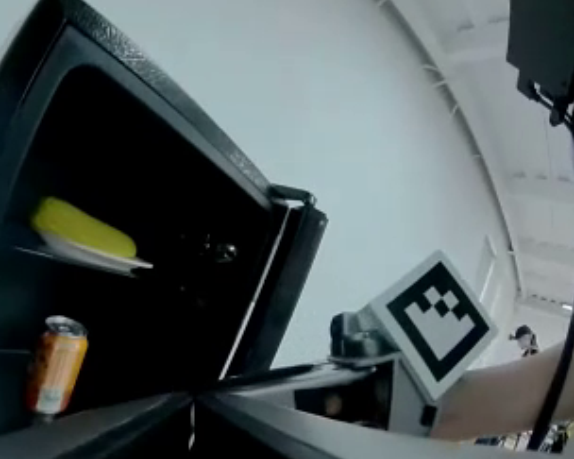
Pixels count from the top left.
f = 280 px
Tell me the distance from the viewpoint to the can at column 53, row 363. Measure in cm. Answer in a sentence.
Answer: Its depth is about 22.7 cm.
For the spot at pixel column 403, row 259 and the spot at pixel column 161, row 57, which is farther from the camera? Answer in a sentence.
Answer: The spot at pixel column 403, row 259 is further away.
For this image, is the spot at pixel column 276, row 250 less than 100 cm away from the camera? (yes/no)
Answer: yes
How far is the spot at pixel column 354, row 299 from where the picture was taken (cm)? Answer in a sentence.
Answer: I'd estimate 157.1 cm.
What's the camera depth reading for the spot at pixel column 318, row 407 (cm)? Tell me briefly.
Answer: 14.1 cm or so.
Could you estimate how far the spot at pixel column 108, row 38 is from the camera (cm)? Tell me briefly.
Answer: Approximately 14.0 cm.
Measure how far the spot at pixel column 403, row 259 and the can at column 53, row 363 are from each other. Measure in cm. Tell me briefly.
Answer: Somewhere around 191.5 cm.
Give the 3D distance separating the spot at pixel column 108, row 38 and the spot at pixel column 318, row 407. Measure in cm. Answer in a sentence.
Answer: My estimate is 25.3 cm.
